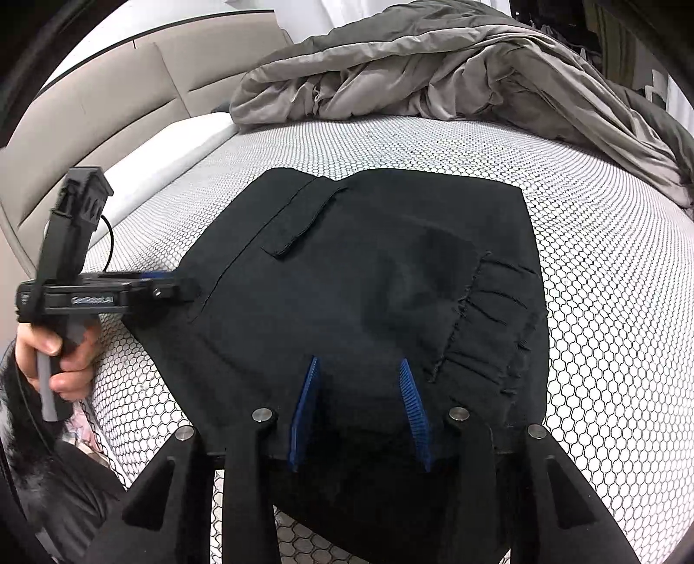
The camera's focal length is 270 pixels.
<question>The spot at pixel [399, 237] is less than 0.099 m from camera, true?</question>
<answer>nope</answer>
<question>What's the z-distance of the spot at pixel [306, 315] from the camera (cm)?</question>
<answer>Around 17.2 cm.</answer>
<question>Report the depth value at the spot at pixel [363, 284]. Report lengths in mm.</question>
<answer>I'd say 177 mm.</answer>
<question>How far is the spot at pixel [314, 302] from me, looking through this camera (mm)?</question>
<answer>Estimated at 177 mm.</answer>
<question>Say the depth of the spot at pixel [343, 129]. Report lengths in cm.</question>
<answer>The spot at pixel [343, 129] sits about 46.9 cm away.</answer>
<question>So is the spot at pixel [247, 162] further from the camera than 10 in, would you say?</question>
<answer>yep</answer>
